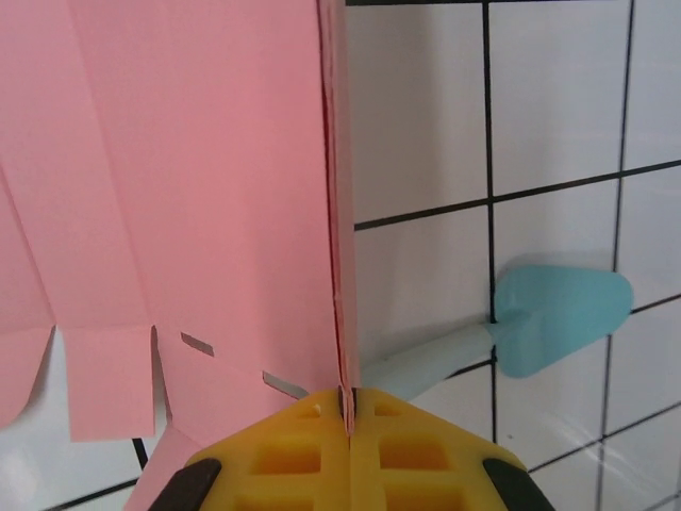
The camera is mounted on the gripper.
As far as I can tell, the spot at column 108, row 58 is 5.5 inches from the camera.
Checking the teal trowel at column 559, row 313 against the spot at column 671, row 363, the one with less depth is the teal trowel at column 559, row 313.
In terms of distance to the camera, between the spot at column 86, row 76 and the spot at column 678, row 245 the larger belongs to the spot at column 678, row 245.
Looking at the spot at column 117, row 183 and the spot at column 516, row 232, the camera sits closer to the spot at column 117, row 183.
